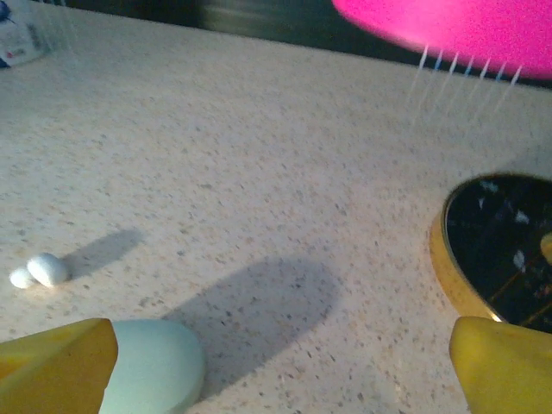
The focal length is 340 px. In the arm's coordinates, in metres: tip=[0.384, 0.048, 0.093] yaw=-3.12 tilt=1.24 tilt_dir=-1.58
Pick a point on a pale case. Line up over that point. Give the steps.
Pale case: pixel (155, 362)
Where the gripper would land: below the picture
Error right in the picture ~ -0.048 m
Error up in the picture ~ 0.013 m
Picture right, in the arm's axes = (cos(yaw), sin(yaw)) = (cos(-3.12), sin(-3.12)) = (-1.000, -0.022)
Picture up, in the arm's axes = (-sin(yaw), cos(yaw)) = (0.022, -1.000)
Move = error right * picture right + error up * picture up = -0.048 * (-1.000, -0.022) + 0.013 * (0.022, -1.000) = (0.048, -0.012) m
Goal = tip + move = (0.384, 0.048) + (0.048, -0.012) = (0.432, 0.036) m
Distance to move = sqrt(0.048**2 + (-0.012)**2) = 0.049 m
Lined up before the move (within 0.02 m)? 0.049 >= 0.02, so no
